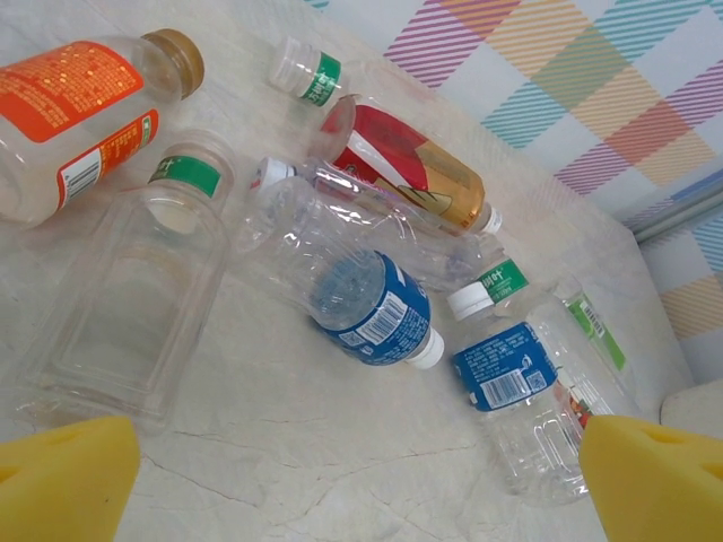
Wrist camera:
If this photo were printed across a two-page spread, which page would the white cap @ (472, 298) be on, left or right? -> right
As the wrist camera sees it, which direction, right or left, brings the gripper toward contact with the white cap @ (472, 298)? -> right
